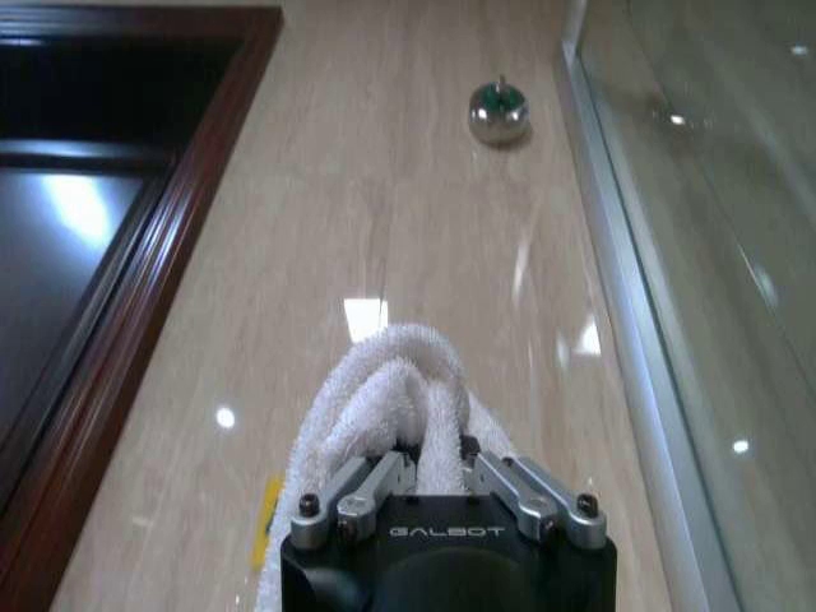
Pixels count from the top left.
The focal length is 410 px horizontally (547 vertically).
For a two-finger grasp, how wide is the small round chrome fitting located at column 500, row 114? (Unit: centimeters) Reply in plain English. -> Around 9.0 cm, I'd say.
